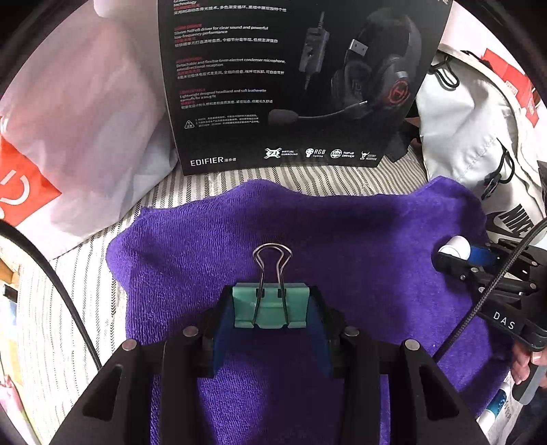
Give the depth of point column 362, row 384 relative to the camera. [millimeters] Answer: 48
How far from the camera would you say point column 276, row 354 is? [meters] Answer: 0.110
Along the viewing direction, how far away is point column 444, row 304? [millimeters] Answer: 133
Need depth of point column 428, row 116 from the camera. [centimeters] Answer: 16.9
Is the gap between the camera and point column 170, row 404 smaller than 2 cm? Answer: Nope
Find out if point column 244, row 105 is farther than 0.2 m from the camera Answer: Nope
